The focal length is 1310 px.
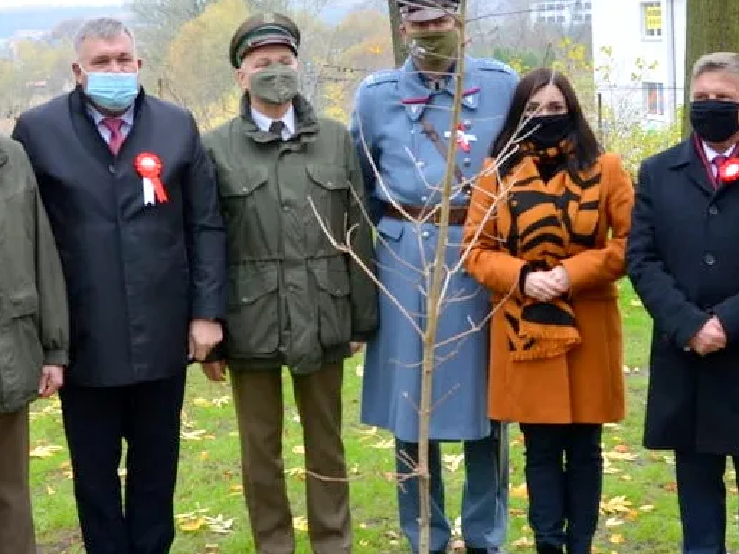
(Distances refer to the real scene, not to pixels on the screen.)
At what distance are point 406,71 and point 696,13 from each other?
369cm

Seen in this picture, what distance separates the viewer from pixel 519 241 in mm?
4968

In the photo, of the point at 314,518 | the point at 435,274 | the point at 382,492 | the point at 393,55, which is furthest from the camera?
the point at 393,55

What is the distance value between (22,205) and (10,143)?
0.26 meters

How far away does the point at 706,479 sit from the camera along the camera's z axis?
4.92m

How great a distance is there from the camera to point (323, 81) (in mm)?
10929

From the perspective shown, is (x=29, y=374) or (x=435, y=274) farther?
(x=29, y=374)

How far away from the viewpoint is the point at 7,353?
451 centimetres

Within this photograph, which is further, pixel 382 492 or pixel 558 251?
pixel 382 492

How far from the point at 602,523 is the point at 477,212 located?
6.91 ft

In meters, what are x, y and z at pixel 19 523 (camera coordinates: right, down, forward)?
(-1.31, 0.92, 4.82)

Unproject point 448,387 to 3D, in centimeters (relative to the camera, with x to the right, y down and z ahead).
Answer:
(32, 46, 538)

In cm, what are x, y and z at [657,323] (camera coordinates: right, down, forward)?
(103, 17, 474)

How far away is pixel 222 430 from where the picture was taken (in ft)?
27.0

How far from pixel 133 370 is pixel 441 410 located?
130cm

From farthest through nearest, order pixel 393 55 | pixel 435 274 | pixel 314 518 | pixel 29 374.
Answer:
pixel 393 55 > pixel 314 518 > pixel 29 374 > pixel 435 274

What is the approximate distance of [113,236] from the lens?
4.82 meters

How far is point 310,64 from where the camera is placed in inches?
541

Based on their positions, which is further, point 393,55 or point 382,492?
point 393,55

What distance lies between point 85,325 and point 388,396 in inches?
52.5

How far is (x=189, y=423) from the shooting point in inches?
332

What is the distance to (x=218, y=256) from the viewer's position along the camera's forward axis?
199 inches

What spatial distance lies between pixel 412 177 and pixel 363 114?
380 mm
